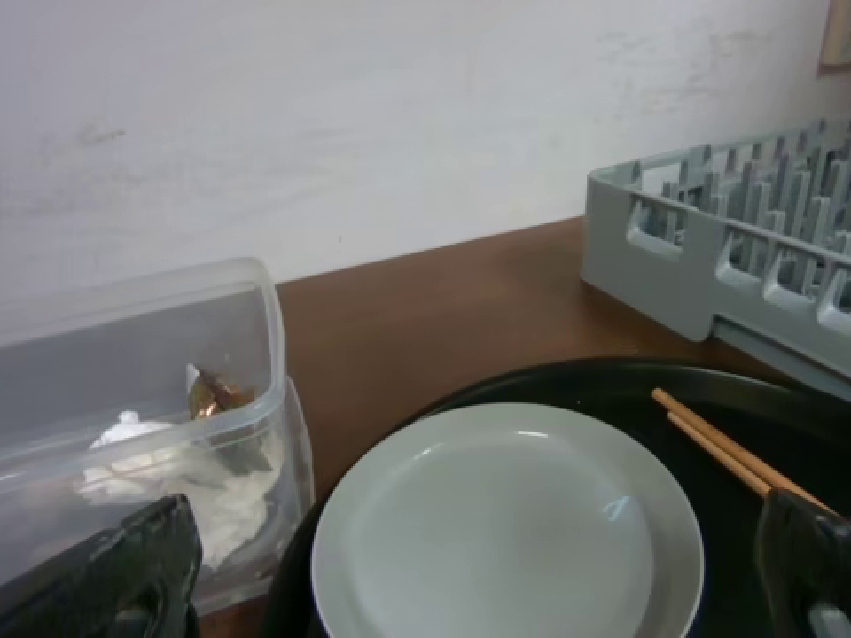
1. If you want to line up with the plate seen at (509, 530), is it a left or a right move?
right
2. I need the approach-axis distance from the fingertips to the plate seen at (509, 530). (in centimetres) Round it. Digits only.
15
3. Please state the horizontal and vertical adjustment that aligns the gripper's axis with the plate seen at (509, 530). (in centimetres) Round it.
right 2 / down 16
